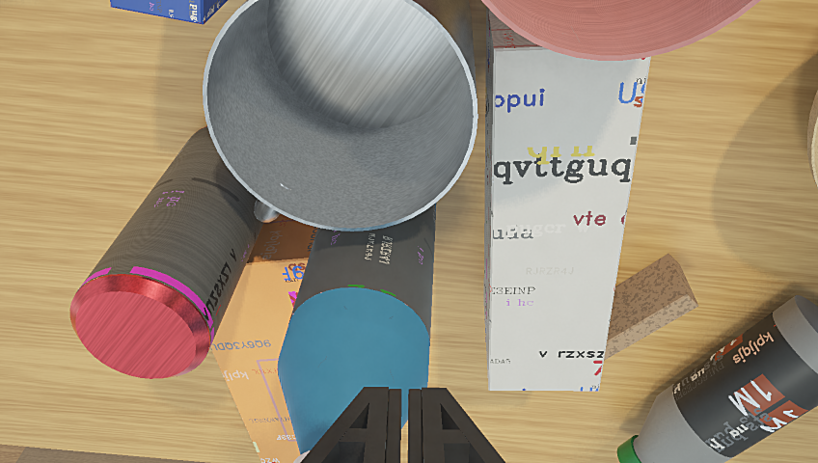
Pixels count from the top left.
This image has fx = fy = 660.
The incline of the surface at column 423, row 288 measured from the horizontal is 90 deg.
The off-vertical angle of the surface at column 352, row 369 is 24 deg.
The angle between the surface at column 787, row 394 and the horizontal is 20 deg.
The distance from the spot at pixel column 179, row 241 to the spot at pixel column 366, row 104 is 4.6 inches.
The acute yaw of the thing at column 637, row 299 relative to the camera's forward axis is 40 deg.
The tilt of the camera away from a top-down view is 35 deg.
